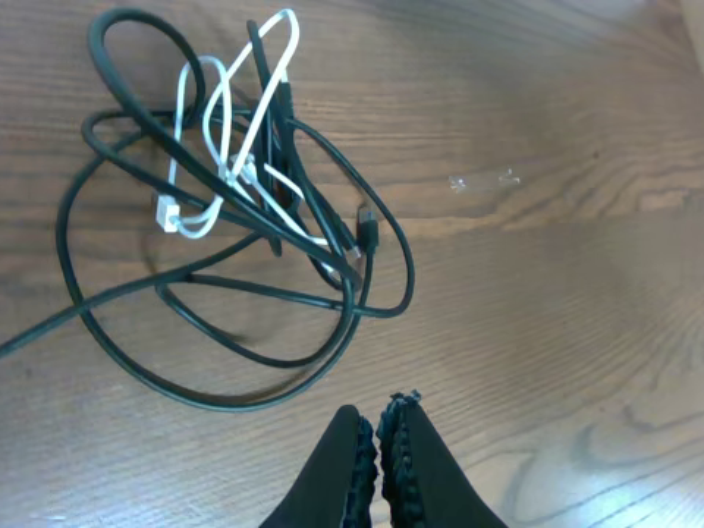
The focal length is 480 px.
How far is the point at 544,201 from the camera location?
1.439ft

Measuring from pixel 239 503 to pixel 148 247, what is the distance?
0.493ft

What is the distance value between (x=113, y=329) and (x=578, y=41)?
0.553 meters

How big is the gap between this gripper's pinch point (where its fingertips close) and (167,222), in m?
0.201

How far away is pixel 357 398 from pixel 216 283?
115 mm

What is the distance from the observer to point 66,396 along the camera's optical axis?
0.239 meters

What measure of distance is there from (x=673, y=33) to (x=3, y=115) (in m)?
0.802

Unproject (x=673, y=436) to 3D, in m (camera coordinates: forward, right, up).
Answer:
(0.455, 0.323, -0.173)

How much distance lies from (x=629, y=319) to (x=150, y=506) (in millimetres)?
444

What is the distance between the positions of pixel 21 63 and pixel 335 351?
23.7 centimetres

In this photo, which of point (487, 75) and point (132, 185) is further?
point (487, 75)

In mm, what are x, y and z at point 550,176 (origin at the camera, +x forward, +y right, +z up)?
(451, 193, 85)

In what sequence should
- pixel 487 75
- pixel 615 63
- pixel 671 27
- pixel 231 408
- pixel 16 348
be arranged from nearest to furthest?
pixel 16 348 < pixel 231 408 < pixel 487 75 < pixel 615 63 < pixel 671 27

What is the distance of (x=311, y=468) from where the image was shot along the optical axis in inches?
2.68

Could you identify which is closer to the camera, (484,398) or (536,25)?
(484,398)

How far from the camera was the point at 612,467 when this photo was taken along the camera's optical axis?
15.95 inches

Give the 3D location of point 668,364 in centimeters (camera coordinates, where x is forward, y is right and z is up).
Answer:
(47.6, 33.1, -10.5)

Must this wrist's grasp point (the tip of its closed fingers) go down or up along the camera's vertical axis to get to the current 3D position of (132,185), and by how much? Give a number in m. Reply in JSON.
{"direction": "up", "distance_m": 0.078}

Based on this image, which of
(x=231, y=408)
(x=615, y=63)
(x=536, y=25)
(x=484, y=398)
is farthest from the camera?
(x=615, y=63)

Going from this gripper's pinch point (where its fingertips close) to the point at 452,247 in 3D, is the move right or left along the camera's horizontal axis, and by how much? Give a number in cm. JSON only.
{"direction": "right", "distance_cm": 7.5}

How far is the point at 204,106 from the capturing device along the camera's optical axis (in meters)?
0.297

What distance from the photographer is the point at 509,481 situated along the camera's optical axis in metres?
0.351

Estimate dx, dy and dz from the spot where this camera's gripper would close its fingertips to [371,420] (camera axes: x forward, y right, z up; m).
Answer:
(0.215, 0.009, -0.068)

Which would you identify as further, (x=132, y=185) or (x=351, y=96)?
(x=351, y=96)

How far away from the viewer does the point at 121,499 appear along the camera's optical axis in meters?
0.240

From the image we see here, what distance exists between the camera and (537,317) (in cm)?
40.1

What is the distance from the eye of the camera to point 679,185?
1.862 ft
